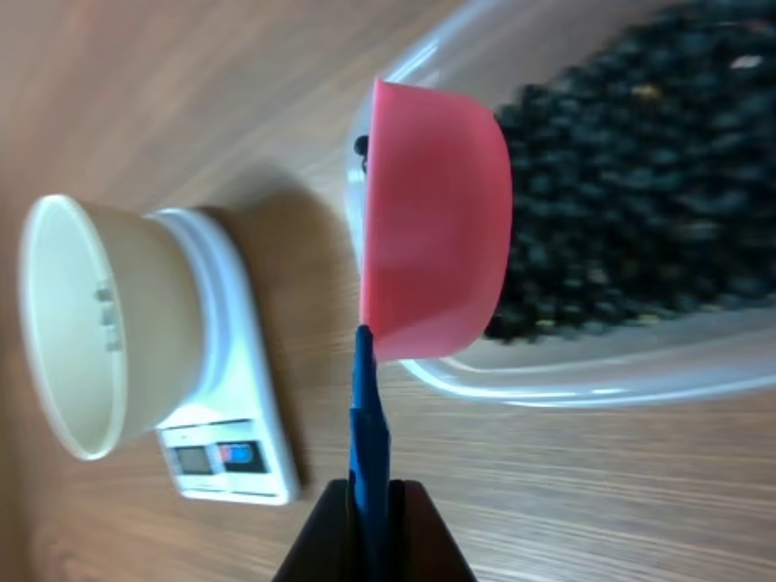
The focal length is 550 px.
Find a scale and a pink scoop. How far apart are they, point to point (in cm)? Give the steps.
Scale: pixel (220, 434), depth ≈ 39.3 cm
Pink scoop: pixel (439, 210), depth ≈ 11.9 cm
Difference in the image plane ≈ 16.9 cm
Depth difference = 39.3 - 11.9 = 27.4 cm
Total distance = √(difference in the image plane² + depth difference²) = √(16.9² + 27.4²) = 32.2 cm
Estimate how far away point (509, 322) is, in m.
0.206
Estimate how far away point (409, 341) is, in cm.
12.5
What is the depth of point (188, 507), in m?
0.497
